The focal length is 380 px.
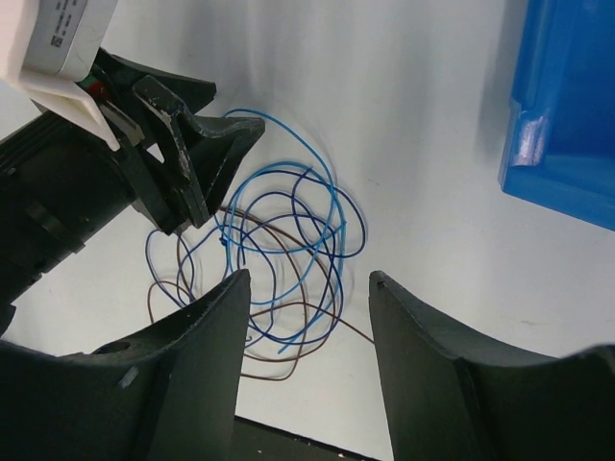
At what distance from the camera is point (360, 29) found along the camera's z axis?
0.750 feet

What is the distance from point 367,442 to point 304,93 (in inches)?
11.67

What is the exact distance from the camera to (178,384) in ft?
0.223

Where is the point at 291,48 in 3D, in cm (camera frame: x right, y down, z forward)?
(-1.3, -12.2, 24.7)

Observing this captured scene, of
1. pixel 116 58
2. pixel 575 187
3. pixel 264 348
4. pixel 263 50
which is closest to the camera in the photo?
pixel 575 187

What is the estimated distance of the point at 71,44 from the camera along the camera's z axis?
0.132m

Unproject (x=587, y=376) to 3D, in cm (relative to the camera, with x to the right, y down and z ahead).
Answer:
(2.6, 1.3, 3.5)

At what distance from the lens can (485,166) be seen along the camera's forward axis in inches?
9.00

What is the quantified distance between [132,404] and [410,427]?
60 millimetres

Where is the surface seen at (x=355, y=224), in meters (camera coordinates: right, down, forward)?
(0.031, -0.006, 0.270)

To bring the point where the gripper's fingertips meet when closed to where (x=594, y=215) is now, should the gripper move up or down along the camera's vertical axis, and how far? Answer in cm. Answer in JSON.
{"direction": "up", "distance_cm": 2.4}

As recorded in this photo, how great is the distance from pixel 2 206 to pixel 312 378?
0.259m

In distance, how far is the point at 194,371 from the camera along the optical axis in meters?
0.077

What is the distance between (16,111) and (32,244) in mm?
274

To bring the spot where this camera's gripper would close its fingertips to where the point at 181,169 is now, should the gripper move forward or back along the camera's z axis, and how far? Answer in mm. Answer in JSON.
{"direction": "forward", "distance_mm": 36}

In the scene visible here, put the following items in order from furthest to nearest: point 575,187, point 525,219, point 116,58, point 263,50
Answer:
1. point 263,50
2. point 525,219
3. point 116,58
4. point 575,187

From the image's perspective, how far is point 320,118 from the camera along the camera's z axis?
255mm

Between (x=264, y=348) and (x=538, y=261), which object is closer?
(x=538, y=261)

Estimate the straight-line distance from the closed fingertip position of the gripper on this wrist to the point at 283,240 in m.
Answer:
0.147

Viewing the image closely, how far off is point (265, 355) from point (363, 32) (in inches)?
10.65

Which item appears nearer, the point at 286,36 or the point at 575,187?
the point at 575,187

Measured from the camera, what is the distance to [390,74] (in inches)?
9.09

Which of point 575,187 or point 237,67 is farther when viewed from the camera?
point 237,67

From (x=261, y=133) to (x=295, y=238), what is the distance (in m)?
0.082

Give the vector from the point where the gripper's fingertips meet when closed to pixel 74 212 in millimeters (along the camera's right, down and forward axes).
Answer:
(-106, -26, 19)

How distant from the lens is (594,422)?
1.35 inches

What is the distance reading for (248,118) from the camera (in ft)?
0.791
